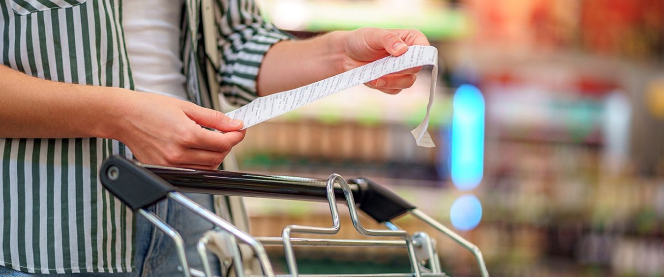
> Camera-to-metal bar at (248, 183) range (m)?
1.38 metres
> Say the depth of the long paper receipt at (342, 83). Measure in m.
1.35 metres
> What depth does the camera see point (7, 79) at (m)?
1.40 metres
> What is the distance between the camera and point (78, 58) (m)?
1.53 metres
